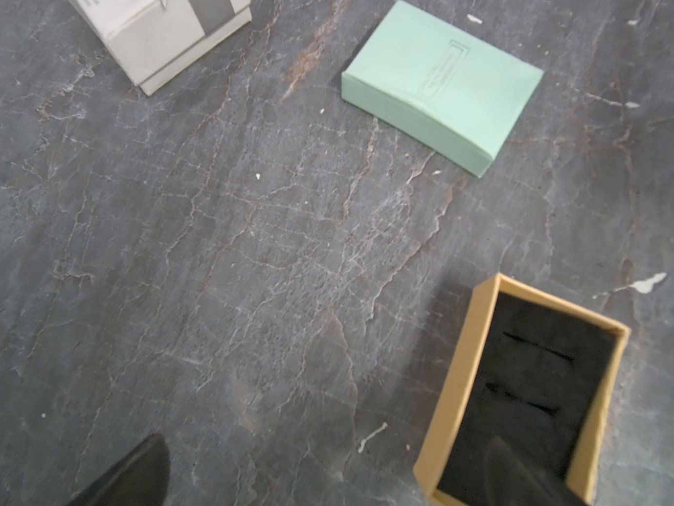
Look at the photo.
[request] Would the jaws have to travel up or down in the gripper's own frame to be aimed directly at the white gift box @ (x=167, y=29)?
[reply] It's up.
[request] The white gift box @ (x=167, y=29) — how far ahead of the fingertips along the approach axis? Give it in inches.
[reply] 5.0 in more.
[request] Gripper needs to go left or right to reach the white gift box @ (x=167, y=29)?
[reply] The white gift box @ (x=167, y=29)? left.
